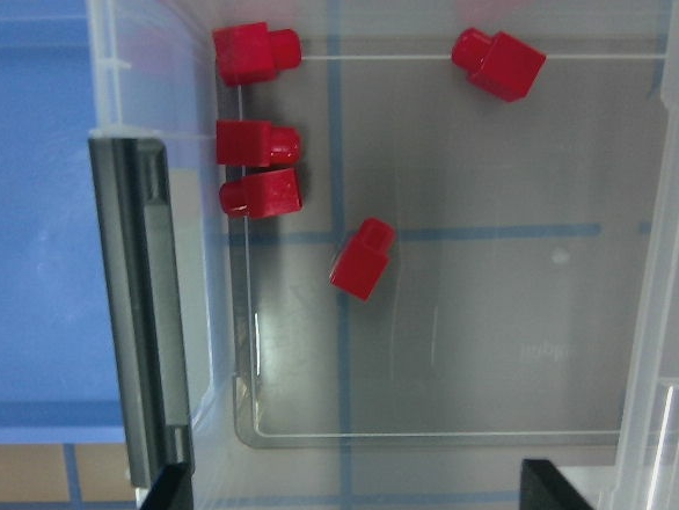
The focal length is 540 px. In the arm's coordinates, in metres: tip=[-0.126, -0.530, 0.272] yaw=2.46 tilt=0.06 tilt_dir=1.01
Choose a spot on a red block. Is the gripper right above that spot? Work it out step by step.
Red block: pixel (255, 53)
Spot straight below the gripper: (327, 295)
Offset right in the image: about -0.046 m
Offset up in the image: about 0.173 m
Image right, in the arm's axes = (cos(yaw), sin(yaw)) = (cos(2.46), sin(2.46)) = (-0.777, 0.630)
Image up, in the arm's axes = (-sin(yaw), cos(yaw)) = (-0.630, -0.777)
Move = offset right * image right + offset up * image up = -0.046 * (-0.777, 0.630) + 0.173 * (-0.630, -0.777) = (-0.073, -0.163) m
Target = tip + move = (-0.126, -0.530) + (-0.073, -0.163) = (-0.199, -0.693) m
Length of the move = sqrt((-0.073)^2 + (-0.163)^2) = 0.179 m
Lined up (within 0.02 m)? 0.179 >= 0.02, so no
